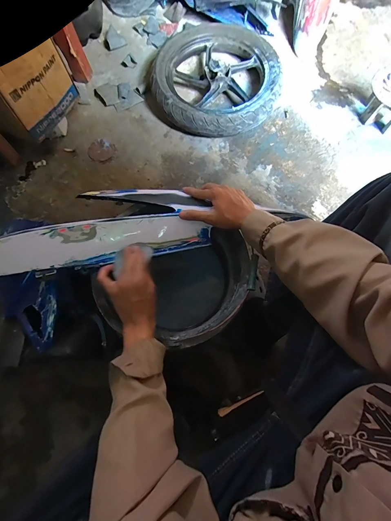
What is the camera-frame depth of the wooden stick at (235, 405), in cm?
53.5
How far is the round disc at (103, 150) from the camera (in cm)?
92.8
